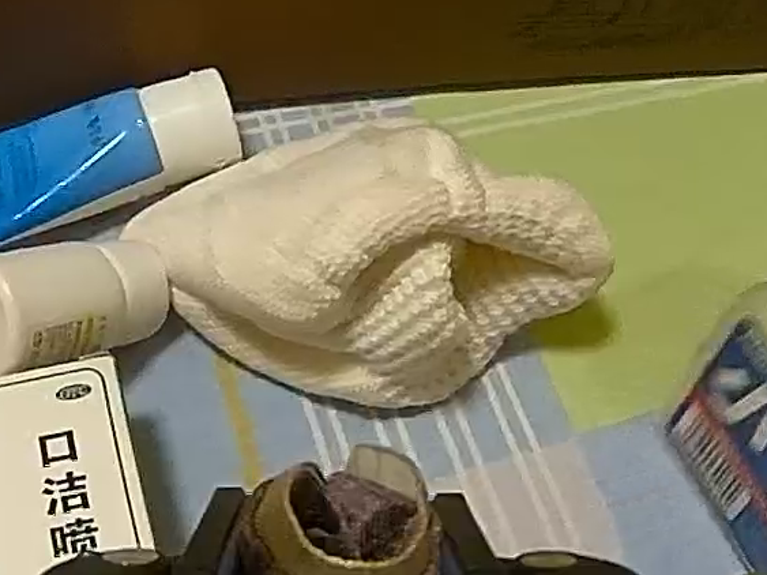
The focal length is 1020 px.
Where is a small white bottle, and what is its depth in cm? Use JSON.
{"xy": [56, 304], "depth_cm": 21.1}
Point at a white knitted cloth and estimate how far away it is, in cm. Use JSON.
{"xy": [398, 256], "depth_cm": 21.3}
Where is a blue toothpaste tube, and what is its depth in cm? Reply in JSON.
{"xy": [44, 176], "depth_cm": 25.9}
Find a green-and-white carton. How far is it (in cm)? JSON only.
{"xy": [10, 491], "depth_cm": 19.0}
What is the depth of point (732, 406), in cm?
20.4
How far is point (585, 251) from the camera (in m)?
0.22
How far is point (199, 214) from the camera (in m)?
0.24
